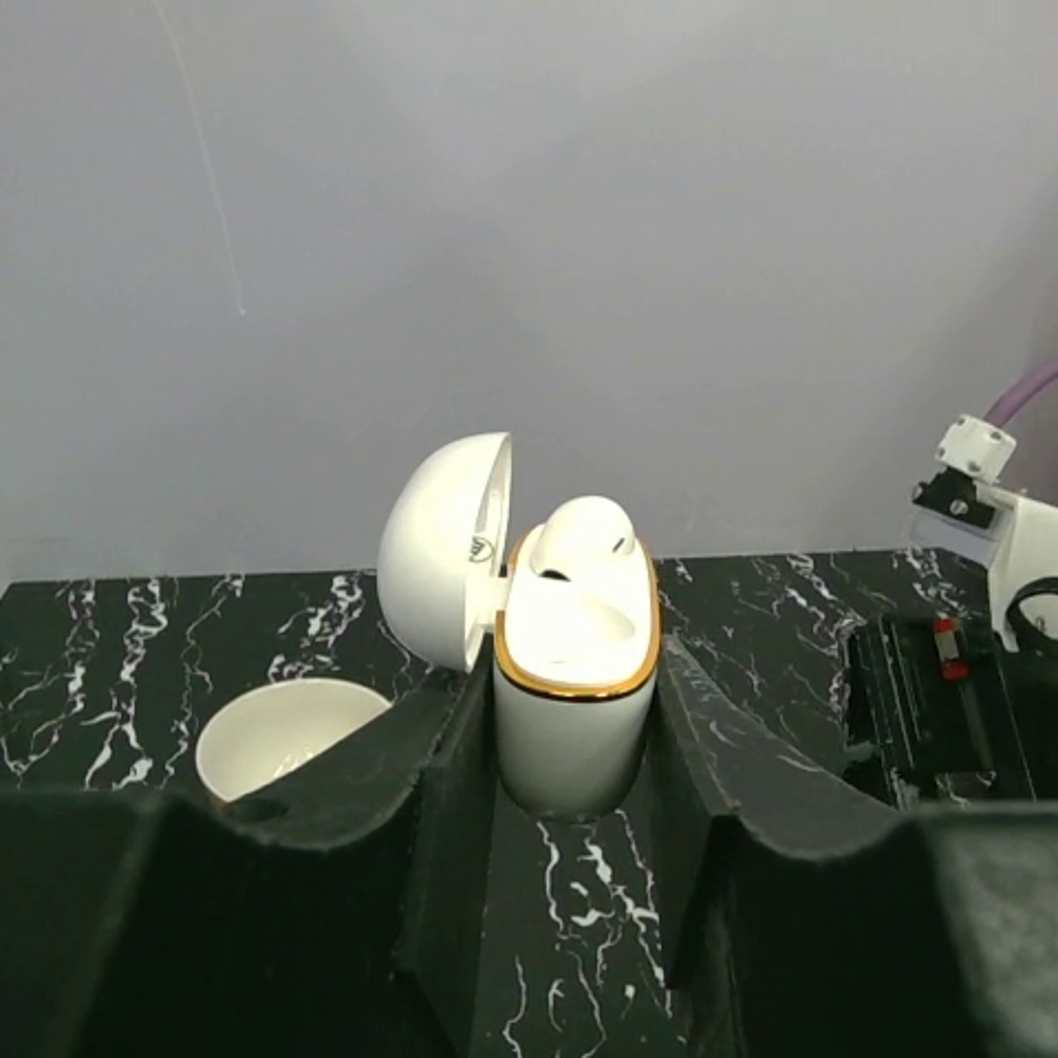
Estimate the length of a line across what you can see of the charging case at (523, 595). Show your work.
Real size: about 5.1 cm
Edge pixels: (426, 462), (638, 754)
Apparent size = sqrt((638 - 426)^2 + (754 - 462)^2) = 361 px
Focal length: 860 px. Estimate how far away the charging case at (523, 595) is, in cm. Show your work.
Distance from the camera = focal length * real size / apparent size = 860 * 5.1 / 361 = 12.1 cm
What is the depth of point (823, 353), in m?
0.795
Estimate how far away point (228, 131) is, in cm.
59.2
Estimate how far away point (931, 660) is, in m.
0.272
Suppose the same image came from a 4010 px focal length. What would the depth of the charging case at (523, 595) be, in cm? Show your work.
Distance from the camera = focal length * real size / apparent size = 4010 * 5.1 / 361 = 56.7 cm
